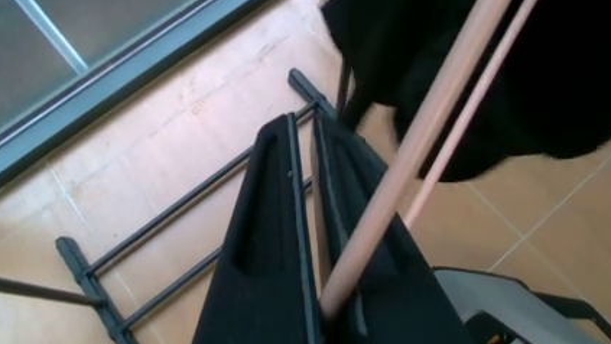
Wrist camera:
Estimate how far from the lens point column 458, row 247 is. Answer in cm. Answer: 112.5
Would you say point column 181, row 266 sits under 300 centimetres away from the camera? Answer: yes
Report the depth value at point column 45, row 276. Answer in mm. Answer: 1124
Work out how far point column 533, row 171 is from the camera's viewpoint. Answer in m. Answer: 1.177
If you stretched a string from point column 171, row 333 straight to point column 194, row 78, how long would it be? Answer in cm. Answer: 66.9
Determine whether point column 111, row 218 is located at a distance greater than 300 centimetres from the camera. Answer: no
